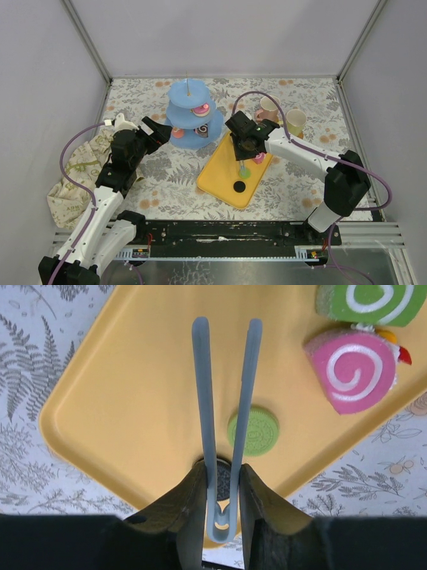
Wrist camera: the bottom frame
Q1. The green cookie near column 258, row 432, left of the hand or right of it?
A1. Hmm, right.

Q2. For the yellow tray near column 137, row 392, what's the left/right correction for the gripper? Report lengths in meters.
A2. 0.075 meters left, approximately.

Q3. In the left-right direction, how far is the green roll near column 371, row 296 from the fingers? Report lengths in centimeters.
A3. Around 9.0 centimeters right.

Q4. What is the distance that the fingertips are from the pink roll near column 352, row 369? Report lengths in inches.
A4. Around 4.4 inches, I'd say.

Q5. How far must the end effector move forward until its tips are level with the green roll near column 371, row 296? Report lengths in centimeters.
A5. 8.7 centimeters in the pointing direction.

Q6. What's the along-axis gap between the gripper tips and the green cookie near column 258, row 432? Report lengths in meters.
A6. That'd be 0.071 meters.

